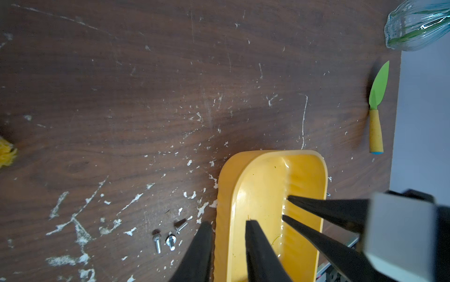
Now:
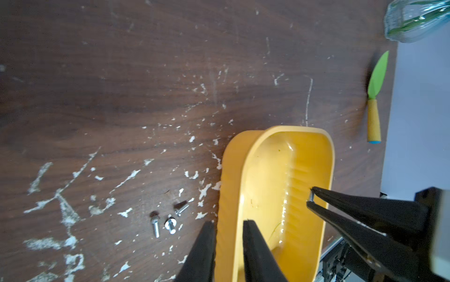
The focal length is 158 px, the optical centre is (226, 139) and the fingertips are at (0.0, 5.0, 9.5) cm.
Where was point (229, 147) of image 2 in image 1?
[224, 169]
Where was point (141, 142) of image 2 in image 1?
[144, 169]
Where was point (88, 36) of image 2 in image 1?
[97, 83]
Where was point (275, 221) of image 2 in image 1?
[273, 235]
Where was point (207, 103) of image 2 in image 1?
[203, 129]
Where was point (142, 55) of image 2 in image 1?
[143, 93]
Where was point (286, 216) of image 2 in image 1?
[284, 230]
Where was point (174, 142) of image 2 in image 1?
[173, 166]
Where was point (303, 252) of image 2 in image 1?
[301, 265]
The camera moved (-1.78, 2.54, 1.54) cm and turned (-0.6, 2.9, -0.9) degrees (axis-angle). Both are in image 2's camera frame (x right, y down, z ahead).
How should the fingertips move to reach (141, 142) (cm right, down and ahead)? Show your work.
Match in image 1: (144, 169)
Lens distortion: small, but non-square pixels can throw off triangulation
Depth ≈ 15.9 cm
Right of the camera = (x − centre x) × depth / focal length = (141 − 226) × 15.9 / 158 = -8.6 cm
Down from the camera = (y − centre y) × depth / focal length = (142 − 139) × 15.9 / 158 = 0.3 cm
Offset = (right, down, depth) − fingertips = (-8.6, 0.3, 15.9) − (0.0, 5.0, 9.5) = (-8.6, -4.7, 6.4) cm
Between the fingers? no
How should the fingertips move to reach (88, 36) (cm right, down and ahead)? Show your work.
Match in image 1: (97, 83)
Lens distortion: small
Without the rotation = (97, 83) rotated by (0.6, -2.9, 0.9) degrees = (84, 76)
Parallax in y = 76 − 36 = 40 px
Pixels from centre = 76 − 139 = -63 px
Depth = (focal length × move down − pixels from centre × move ahead) / parallax = (158 × 2.54 − (-63) × 1.54) / 40 = (401.32 − (-97.02)) / 40 = 498.34 / 40 = 12.5 cm
Right of the camera ≈ -11.0 cm
Down from the camera ≈ -7.7 cm
Offset = (right, down, depth) − fingertips = (-11.0, -7.7, 12.5) − (0.0, 5.0, 9.5) = (-11.0, -12.7, 3.0) cm
Between the fingers? no
